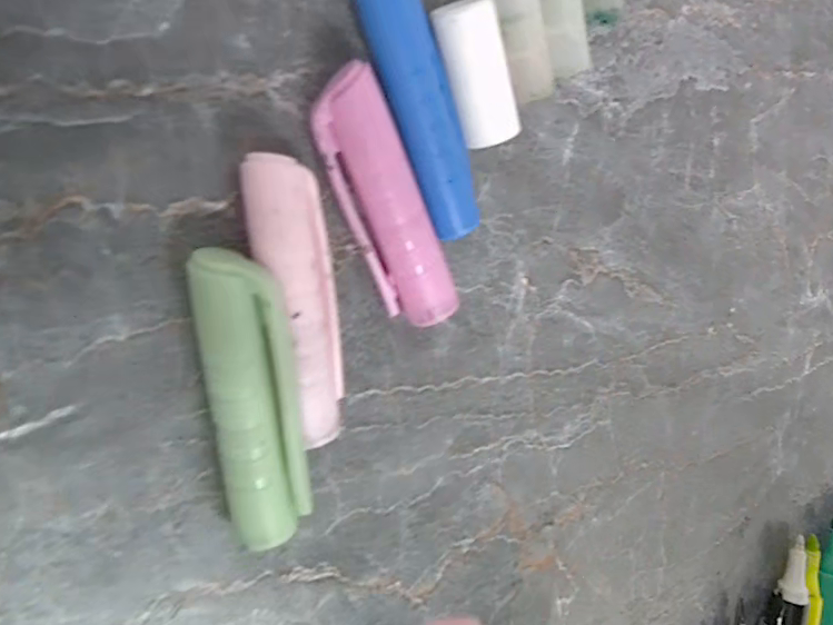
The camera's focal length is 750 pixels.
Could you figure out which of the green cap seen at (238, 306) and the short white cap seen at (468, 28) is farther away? The short white cap
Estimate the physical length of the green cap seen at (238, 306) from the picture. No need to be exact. 0.06 m
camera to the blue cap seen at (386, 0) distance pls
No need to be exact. 0.16 m
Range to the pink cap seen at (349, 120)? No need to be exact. 0.16 m
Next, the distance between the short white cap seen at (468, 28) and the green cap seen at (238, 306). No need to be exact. 0.08 m
